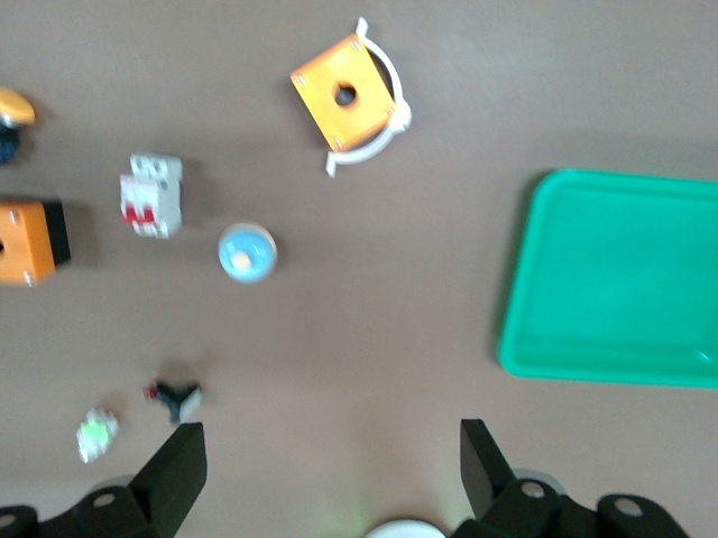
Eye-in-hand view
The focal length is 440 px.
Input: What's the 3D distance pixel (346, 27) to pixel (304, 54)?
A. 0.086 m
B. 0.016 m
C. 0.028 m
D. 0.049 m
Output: D. 0.049 m
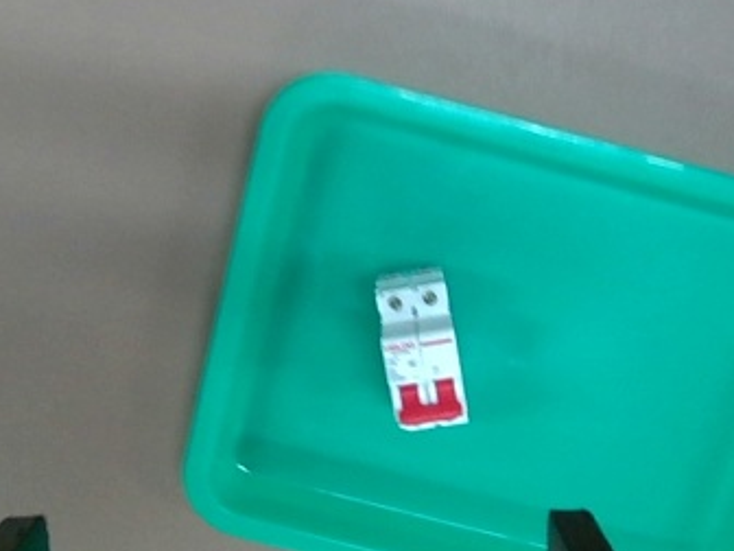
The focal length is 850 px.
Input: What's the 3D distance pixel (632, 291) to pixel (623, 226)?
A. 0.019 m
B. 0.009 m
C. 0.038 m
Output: C. 0.038 m
